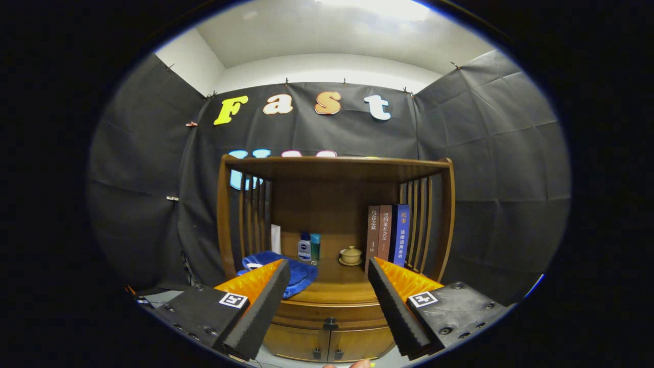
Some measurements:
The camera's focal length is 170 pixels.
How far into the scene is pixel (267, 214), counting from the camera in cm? 63.9cm
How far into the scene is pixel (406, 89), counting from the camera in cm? 130.9cm
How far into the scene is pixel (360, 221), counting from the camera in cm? 65.9cm
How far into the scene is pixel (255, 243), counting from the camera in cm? 50.5cm
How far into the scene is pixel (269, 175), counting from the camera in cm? 51.3cm
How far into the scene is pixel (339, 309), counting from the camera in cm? 30.2cm
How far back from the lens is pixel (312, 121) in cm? 114.0cm
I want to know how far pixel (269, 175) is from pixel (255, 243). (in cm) 26.8cm
